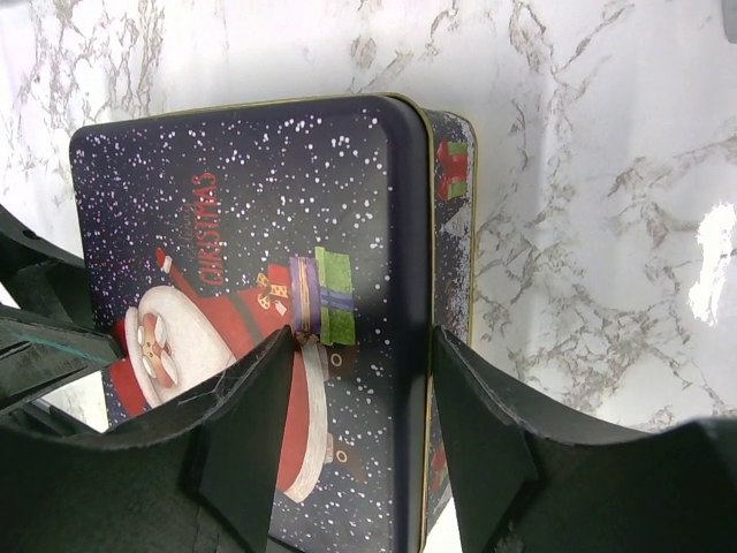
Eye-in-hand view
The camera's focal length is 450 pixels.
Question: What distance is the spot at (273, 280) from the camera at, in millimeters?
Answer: 151

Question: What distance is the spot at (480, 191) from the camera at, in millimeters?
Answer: 172

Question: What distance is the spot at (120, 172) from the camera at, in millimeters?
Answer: 181

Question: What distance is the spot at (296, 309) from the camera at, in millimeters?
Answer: 149

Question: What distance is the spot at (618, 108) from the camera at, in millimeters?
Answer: 143

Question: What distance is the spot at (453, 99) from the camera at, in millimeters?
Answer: 170

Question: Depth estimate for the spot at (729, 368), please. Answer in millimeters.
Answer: 142

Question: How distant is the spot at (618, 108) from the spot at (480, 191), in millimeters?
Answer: 52

